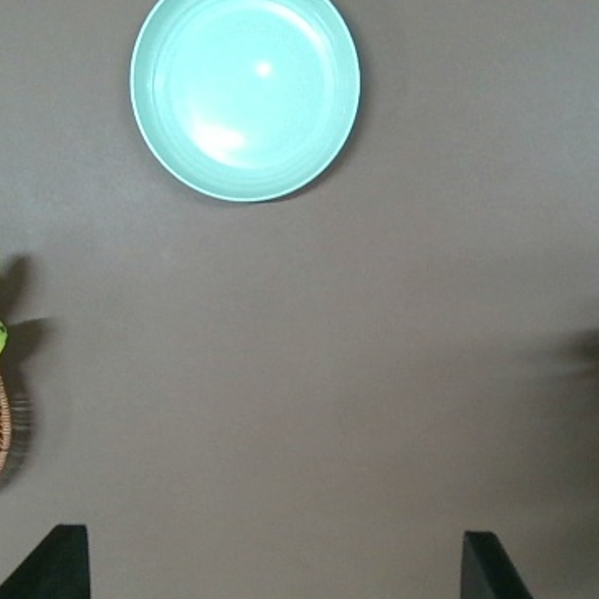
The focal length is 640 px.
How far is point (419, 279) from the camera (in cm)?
59.1
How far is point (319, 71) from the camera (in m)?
0.556
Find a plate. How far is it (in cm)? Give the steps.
Position in the image: (243, 74)
Edges: (131, 81), (359, 81)
Size in pixels = 359 - 131 = 228 px
Real size ~ 19.7 cm
Distance from the camera = focal length * real size / size in pixels = 640 * 19.7 / 228 = 55.3 cm
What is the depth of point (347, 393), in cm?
61.3
